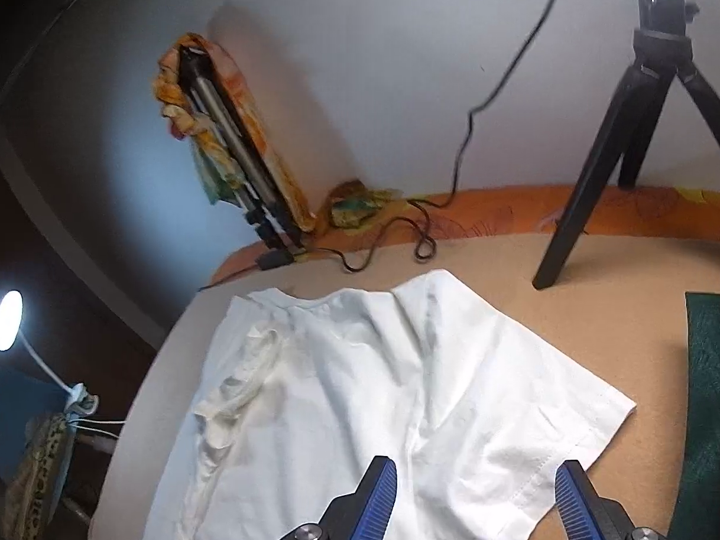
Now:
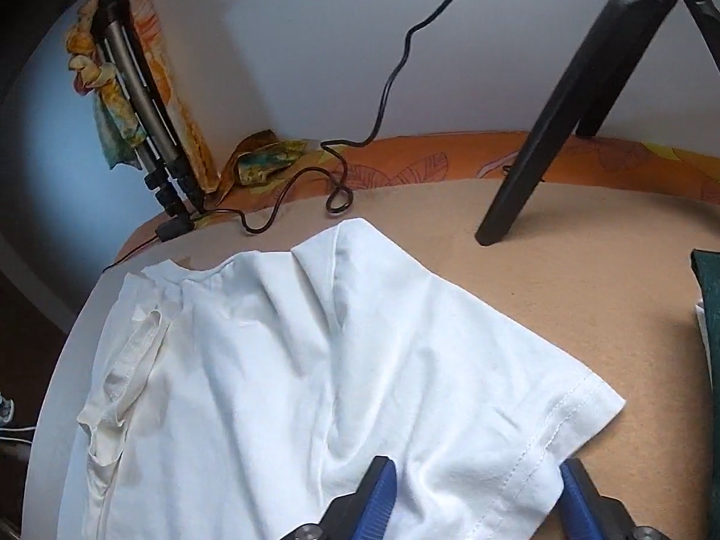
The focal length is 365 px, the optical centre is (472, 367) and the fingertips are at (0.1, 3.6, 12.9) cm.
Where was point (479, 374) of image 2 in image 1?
[528, 384]
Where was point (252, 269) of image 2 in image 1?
[360, 304]
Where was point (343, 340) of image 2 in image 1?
[433, 359]
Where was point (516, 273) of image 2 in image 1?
[562, 310]
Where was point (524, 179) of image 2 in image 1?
[566, 234]
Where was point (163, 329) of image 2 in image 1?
[278, 345]
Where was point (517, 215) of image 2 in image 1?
[563, 264]
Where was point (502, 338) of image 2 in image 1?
[547, 359]
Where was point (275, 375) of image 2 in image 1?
[379, 382]
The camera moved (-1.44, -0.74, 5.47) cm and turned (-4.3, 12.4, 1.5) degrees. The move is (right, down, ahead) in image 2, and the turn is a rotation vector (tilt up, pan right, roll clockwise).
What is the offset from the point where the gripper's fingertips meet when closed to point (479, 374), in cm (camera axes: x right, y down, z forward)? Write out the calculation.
Same point in image 1: (528, 384)
Lens distortion: small
With the camera's turn undone = (528, 384) rotated by (4.3, -12.4, -1.5) degrees = (449, 356)
Shift in x = 449 − 479 = -30 px
Pixels from centre = 449 − 472 = -23 px
Depth = (focal length × move right − pixels from centre × move ahead) ÷ shift = (365 × (-1.44) − (-23) × 5.47) ÷ (-30) = (-525.6 − (-125.81)) ÷ (-30) = -399.79 ÷ (-30) = 13.3 cm
Right of the camera = (x − centre x) × depth ÷ focal length = (479 − 472) × 13.3 ÷ 365 = 0.3 cm
Down from the camera = (y − centre y) × depth ÷ focal length = (374 − 367) × 13.3 ÷ 365 = 0.3 cm
From the fingertips = (right, down, depth) − fingertips = (0.3, 0.3, 13.3) − (0.1, 3.6, 12.9) = (0.2, -3.3, 0.4) cm
Between the fingers? no
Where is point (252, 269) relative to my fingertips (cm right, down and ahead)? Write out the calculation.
Same point in image 1: (360, 304)
Lens distortion: too large to triangulate
Depth by eye ≈ 16.3 cm
Right of the camera ≈ -11.7 cm
Down from the camera ≈ -5.2 cm
From the fingertips = (right, down, depth) − fingertips = (-11.7, -5.2, 16.3) − (0.1, 3.6, 12.9) = (-11.8, -8.8, 3.4) cm
Between the fingers? no
